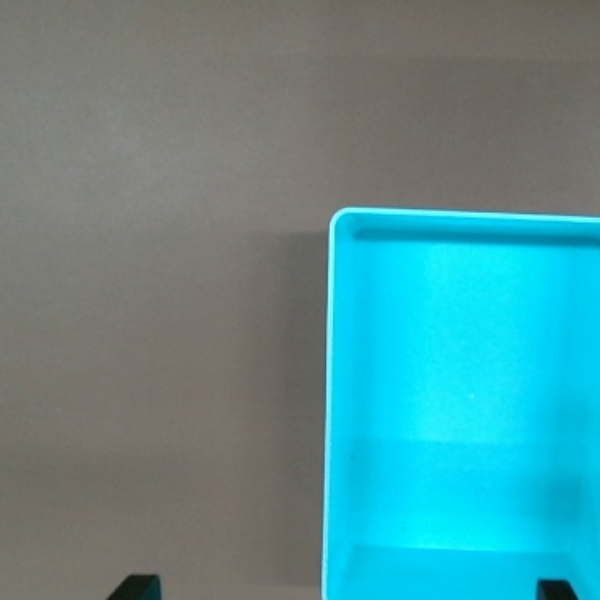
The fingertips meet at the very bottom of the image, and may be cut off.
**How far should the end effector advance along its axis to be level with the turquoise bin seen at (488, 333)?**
40.9 centimeters or so.

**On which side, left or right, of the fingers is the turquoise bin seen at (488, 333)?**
Right, I think.

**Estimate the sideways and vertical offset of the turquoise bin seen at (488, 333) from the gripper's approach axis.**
The gripper should go 9.6 centimeters to the right and 3.6 centimeters up.

